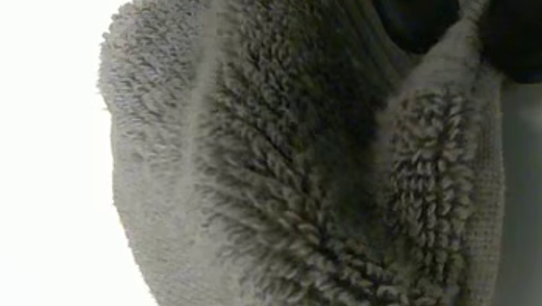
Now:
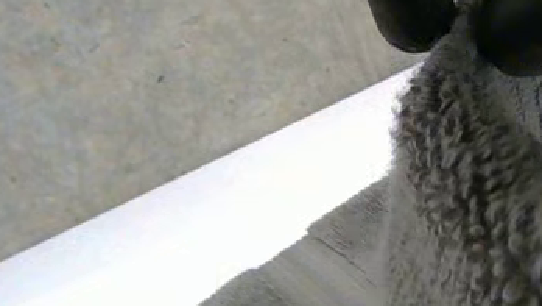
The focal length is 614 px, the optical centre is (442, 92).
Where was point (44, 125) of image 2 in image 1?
out of view
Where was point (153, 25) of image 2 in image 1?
out of view
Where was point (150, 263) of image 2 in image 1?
out of view
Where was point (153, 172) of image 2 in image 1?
out of view
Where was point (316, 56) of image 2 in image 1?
out of view
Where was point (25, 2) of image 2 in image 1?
out of view
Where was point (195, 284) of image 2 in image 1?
out of view
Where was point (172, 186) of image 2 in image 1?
out of view
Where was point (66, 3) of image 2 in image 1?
out of view
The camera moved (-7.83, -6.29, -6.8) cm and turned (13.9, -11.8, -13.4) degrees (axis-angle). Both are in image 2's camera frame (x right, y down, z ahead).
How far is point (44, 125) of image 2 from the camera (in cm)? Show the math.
In image 1: out of view, so can't triangulate
Depth by eye ≈ 57.3 cm
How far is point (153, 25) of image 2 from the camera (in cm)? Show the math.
In image 1: out of view, so can't triangulate
Depth by eye ≈ 60.3 cm
